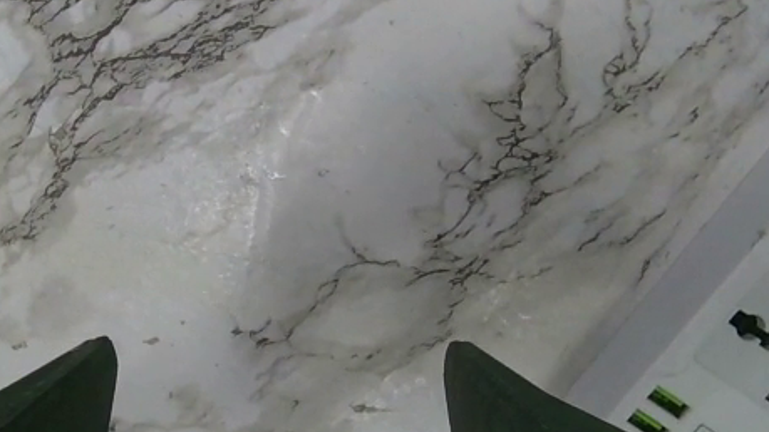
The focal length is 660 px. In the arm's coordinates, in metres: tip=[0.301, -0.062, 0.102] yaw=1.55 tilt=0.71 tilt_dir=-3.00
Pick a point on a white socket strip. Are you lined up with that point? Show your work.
White socket strip: at (732, 337)
Going straight down, the gripper lands at: (323, 284)
Offset right in the image ≈ 0.125 m
Offset up in the image ≈ -0.007 m
Image right, in the arm's axes = (cos(yaw), sin(yaw)) = (cos(1.55), sin(1.55)) = (0.021, 1.000)
Image up, in the arm's axes = (-sin(yaw), cos(yaw)) = (-1.000, 0.021)
Move = offset right × image right + offset up × image up = 0.125 × (0.021, 1.000) + (-0.007) × (-1.000, 0.021) = (0.010, 0.125) m
New position = tip + move = (0.301, -0.062) + (0.010, 0.125) = (0.311, 0.063) m
Length of the move = √(0.010² + 0.125²) = 0.125 m
Lined up (within 0.02 m)? 0.125 ≥ 0.02, so no
